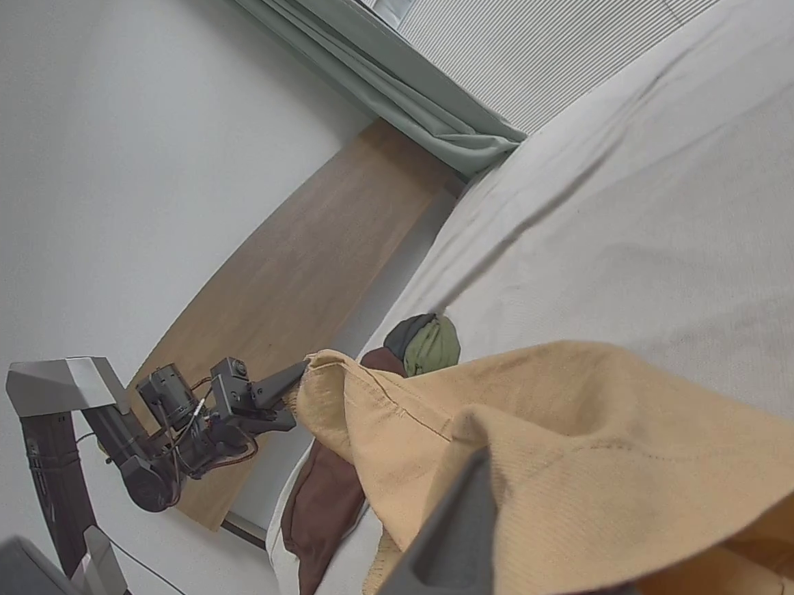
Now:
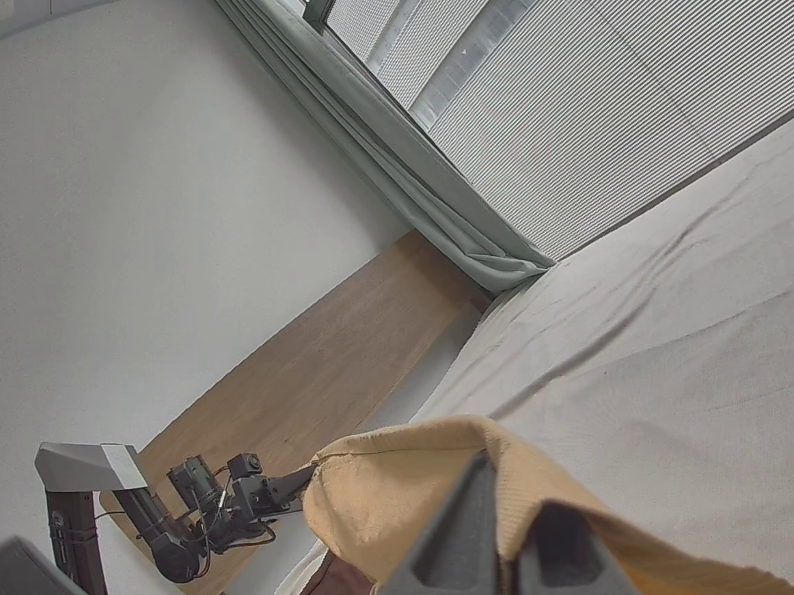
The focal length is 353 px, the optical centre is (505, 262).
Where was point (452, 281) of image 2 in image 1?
[424, 168]
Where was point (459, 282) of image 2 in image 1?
[431, 167]
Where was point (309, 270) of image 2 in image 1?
[272, 172]
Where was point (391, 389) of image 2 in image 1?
[370, 280]
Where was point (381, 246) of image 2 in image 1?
[345, 139]
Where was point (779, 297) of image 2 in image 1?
[762, 105]
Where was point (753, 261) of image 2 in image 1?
[732, 83]
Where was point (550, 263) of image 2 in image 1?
[523, 136]
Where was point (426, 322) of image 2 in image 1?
[400, 210]
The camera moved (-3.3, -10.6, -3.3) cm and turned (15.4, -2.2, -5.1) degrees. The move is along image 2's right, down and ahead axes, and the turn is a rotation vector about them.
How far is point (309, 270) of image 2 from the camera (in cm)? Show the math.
Same point in image 1: (272, 172)
Lens distortion: too large to triangulate
Estimated depth ≈ 118.0 cm
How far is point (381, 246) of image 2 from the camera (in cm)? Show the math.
Same point in image 1: (345, 139)
Lens distortion: too large to triangulate
Estimated depth ≈ 144.1 cm
